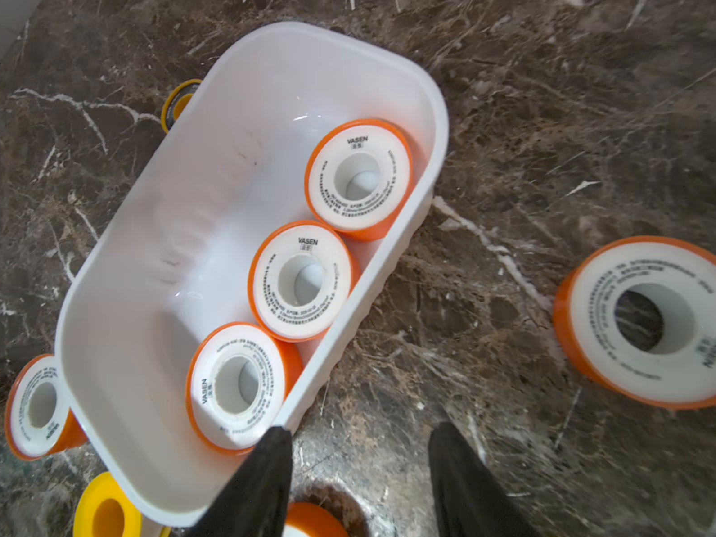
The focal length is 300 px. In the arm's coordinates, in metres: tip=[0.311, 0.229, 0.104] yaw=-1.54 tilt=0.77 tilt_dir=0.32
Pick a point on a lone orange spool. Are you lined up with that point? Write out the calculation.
Lone orange spool: at (659, 322)
Where the gripper would land if it went straight down: (402, 400)
Error right in the image ≈ 0.134 m
Error up in the image ≈ 0.040 m
Image right, in the arm's axes = (cos(yaw), sin(yaw)) = (cos(-1.54), sin(-1.54)) = (0.031, -1.000)
Image up, in the arm's axes = (-sin(yaw), cos(yaw)) = (1.000, 0.031)
Move = error right × image right + error up × image up = 0.134 × (0.031, -1.000) + 0.040 × (1.000, 0.031) = (0.044, -0.133) m
New position = tip + move = (0.311, 0.229) + (0.044, -0.133) = (0.355, 0.096) m
Length of the move = √(0.044² + (-0.133)²) = 0.140 m
Lined up (within 0.02 m)? 0.140 ≥ 0.02, so no
